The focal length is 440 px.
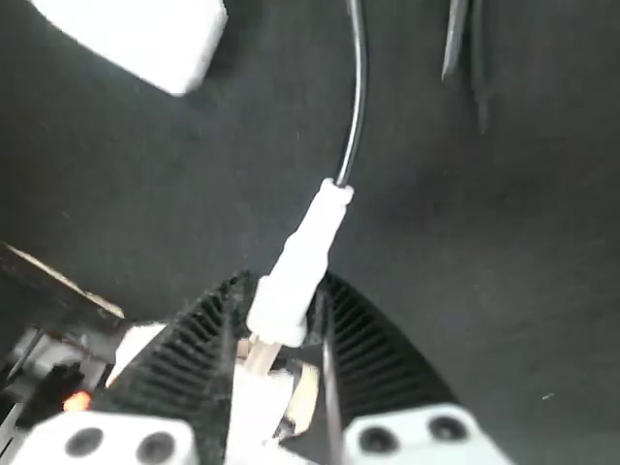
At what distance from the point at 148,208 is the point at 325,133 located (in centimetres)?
8.6

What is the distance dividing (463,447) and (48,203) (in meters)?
0.193

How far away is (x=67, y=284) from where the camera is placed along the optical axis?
8.99 inches

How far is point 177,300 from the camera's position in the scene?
228 millimetres

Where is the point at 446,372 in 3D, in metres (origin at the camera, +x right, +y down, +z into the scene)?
(0.077, 0.080, 0.240)

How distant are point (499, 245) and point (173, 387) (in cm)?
15.0

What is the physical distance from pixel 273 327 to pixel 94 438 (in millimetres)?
51

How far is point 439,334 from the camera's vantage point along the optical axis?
0.733 ft

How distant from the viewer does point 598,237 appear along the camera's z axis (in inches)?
7.15

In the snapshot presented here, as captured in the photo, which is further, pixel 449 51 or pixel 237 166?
pixel 237 166

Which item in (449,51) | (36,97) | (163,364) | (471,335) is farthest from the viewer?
(471,335)

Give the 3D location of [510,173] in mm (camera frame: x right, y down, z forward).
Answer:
(78, -20, 168)

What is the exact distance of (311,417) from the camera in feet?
0.922

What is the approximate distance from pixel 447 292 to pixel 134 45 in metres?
0.163

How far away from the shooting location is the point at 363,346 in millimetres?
99

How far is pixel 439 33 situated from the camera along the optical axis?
0.466 feet

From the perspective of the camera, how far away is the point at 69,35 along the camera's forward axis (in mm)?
151

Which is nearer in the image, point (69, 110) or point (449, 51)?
point (449, 51)

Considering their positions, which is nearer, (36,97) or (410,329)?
(36,97)

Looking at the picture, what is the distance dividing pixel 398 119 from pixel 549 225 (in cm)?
7.9

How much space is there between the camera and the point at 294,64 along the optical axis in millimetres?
152

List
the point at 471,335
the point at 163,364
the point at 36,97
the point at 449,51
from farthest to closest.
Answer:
the point at 471,335, the point at 36,97, the point at 449,51, the point at 163,364

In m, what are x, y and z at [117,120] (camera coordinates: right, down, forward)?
(-0.072, -0.040, 0.170)
